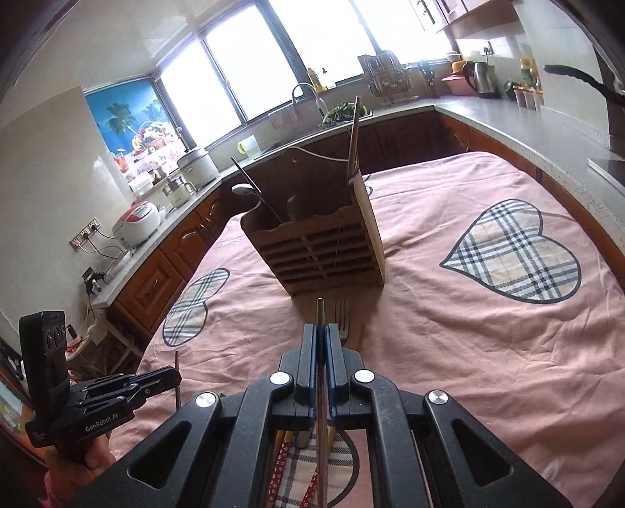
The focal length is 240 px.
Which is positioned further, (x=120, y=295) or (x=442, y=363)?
(x=120, y=295)

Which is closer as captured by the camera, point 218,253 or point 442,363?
point 442,363

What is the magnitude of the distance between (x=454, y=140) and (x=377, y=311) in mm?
1007

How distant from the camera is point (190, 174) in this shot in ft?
4.931

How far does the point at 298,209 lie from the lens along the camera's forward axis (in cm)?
26.3

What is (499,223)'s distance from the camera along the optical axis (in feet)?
0.898

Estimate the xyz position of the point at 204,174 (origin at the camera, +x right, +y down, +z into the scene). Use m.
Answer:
(-0.848, -0.702, 1.558)

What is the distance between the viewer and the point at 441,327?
0.219 m

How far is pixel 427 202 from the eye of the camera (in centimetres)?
38.7

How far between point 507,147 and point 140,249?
158.2cm

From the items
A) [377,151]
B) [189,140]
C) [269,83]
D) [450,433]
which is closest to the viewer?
[450,433]

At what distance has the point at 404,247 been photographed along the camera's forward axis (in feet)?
1.089

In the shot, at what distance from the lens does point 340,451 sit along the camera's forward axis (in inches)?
6.54

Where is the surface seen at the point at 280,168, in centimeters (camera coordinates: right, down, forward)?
(-4.8, -12.8, 28.8)

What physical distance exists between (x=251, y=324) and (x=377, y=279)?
190mm

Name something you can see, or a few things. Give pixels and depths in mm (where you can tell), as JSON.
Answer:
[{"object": "slatted wooden utensil holder", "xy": [324, 242], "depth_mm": 275}, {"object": "sink tap", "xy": [321, 103], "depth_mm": 1415}, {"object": "metal fork", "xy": [344, 319], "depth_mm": 282}, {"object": "dark chopstick", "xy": [177, 362]}]

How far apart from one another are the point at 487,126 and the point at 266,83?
1909 millimetres

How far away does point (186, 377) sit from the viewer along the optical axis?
29.7cm
